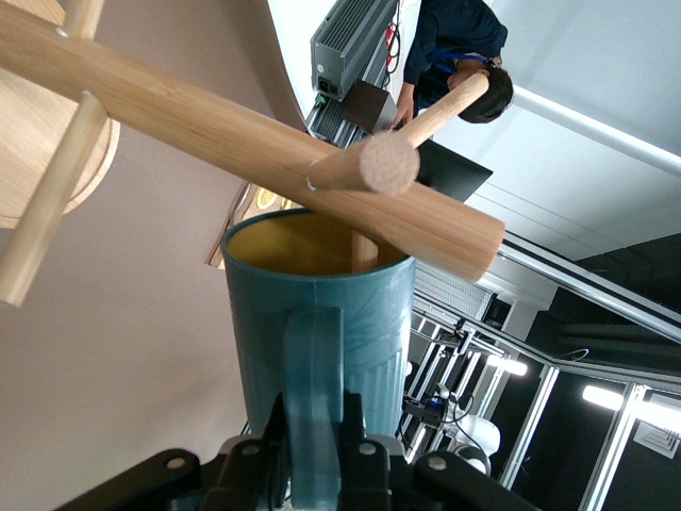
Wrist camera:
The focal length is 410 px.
I need to know: is point (195, 344) over 470 millimetres from the camera? Answer yes or no. Answer: Yes
What's the depth to the cup near (318, 310)? Answer in a sentence. Answer: The distance between the lens and the cup near (318, 310) is 127 millimetres.
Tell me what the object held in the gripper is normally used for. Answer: It is normally used for drinking beverages.
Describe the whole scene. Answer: A black gripper holds a teal mug by its handle, next to a wooden rack with round pegs. In the background, a person in dark clothing leans over some equipment, and a white robot arm is visible near a metal frame. The view is rotated, so the room appears tilted.
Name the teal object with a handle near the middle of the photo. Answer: It is a mug.
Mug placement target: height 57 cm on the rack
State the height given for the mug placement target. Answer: 57 cm
